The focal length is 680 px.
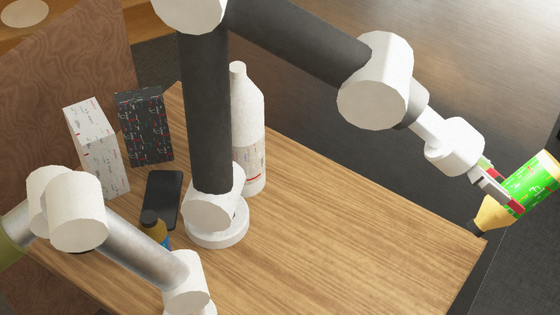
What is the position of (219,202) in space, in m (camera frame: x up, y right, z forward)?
(-0.078, -0.106, 1.186)

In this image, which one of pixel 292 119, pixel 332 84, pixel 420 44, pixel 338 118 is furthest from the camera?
pixel 292 119

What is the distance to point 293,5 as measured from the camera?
2.947ft

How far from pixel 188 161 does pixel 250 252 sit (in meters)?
0.260

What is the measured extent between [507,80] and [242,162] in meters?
0.505

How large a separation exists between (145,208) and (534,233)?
144.8 cm

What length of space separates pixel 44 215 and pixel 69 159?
0.745 m

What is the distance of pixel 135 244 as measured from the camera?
92.9cm

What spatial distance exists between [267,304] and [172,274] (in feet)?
0.851

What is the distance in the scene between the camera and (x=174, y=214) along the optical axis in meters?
1.322

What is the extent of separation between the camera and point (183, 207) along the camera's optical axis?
3.972ft

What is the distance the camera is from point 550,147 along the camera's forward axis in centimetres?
249.7

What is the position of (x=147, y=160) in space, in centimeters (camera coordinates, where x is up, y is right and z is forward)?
(-0.6, -27.4, 139.9)

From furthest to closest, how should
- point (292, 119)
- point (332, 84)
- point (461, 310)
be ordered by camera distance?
point (461, 310) > point (292, 119) > point (332, 84)

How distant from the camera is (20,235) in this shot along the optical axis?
93.1 cm

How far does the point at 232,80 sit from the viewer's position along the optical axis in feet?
3.797

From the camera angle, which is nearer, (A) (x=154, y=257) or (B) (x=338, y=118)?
(A) (x=154, y=257)

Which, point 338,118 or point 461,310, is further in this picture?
point 461,310

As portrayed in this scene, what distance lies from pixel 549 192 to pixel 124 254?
0.636 meters

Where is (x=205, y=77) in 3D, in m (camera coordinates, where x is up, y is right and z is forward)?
(0.115, -0.107, 0.973)

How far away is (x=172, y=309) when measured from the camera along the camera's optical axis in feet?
3.432

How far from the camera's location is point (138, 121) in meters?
1.310
